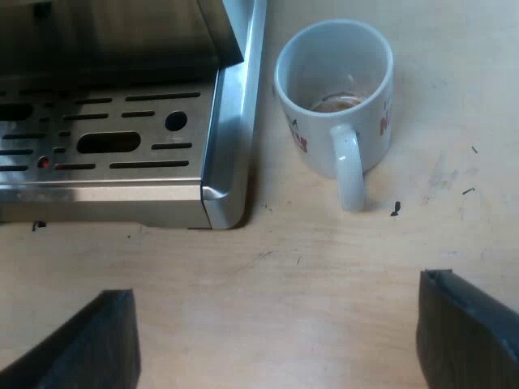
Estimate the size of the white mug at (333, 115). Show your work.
True span: about 12.0 cm
Edge pixels: (333, 19), (333, 177)
Span in pixels = 177 - 19 = 158 px
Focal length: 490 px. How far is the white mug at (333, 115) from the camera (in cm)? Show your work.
Distance = focal length * true span / span in pixels = 490 * 12.0 / 158 = 37.2 cm
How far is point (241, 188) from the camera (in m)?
0.393
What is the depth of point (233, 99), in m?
0.406
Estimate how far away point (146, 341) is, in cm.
39.1
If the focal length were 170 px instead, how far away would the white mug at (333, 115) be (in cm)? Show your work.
Distance = focal length * true span / span in pixels = 170 * 12.0 / 158 = 12.9 cm
